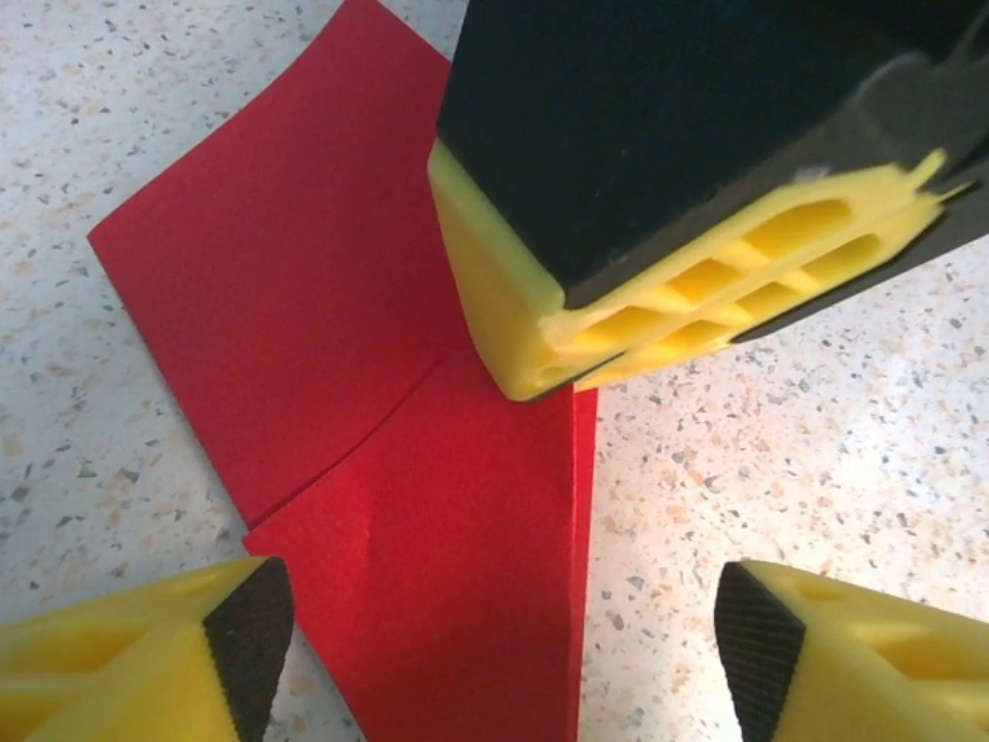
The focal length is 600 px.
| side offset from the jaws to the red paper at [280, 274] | Left 6 centimetres. |
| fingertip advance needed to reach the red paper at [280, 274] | 8 centimetres. |
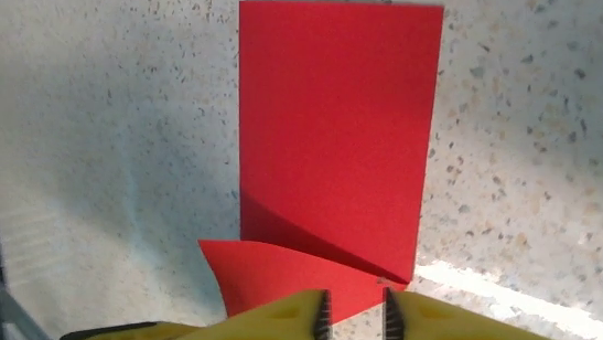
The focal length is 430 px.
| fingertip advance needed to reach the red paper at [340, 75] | 9 centimetres. |
